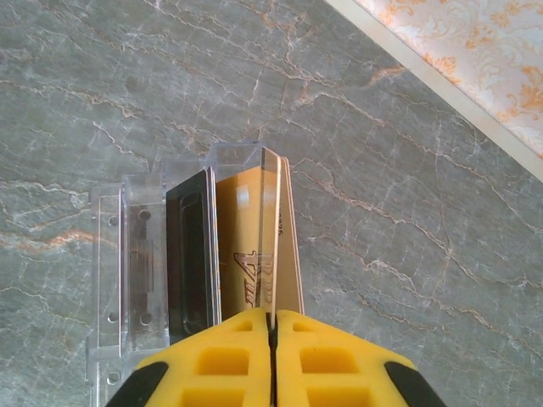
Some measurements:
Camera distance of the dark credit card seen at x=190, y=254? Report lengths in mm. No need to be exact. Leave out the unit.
151
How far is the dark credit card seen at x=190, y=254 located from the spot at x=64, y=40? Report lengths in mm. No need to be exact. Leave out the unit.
203
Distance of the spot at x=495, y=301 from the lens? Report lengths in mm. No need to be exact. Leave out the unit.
259
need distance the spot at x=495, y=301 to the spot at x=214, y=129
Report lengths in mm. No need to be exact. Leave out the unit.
257
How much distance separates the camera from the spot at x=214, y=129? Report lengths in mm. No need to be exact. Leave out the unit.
246
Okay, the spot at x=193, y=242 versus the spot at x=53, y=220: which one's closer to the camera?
spot at x=193, y=242
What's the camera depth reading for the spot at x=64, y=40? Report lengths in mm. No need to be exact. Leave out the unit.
240
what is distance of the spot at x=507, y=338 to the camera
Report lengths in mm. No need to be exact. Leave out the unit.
255
